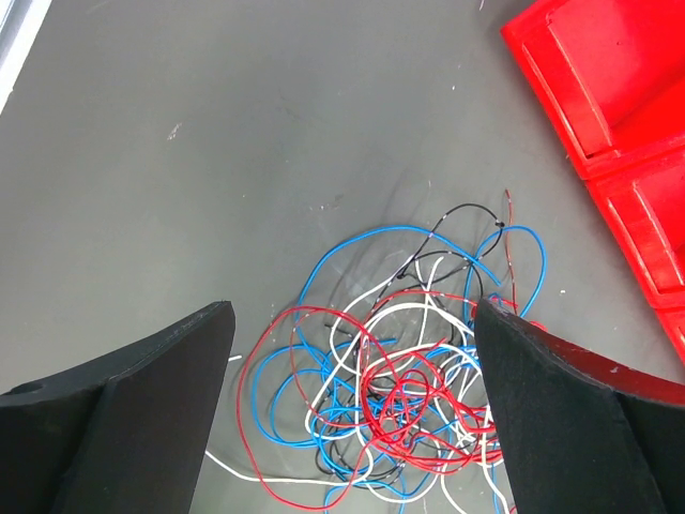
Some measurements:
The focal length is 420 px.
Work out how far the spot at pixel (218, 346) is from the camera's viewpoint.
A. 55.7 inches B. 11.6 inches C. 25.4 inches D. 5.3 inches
D. 5.3 inches
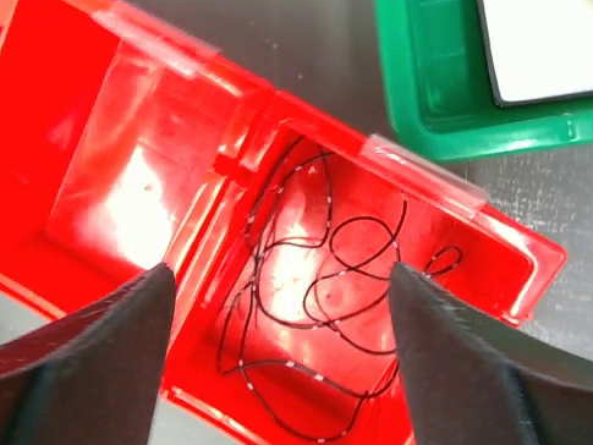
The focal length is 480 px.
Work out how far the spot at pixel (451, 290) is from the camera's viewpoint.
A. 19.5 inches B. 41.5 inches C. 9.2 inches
C. 9.2 inches
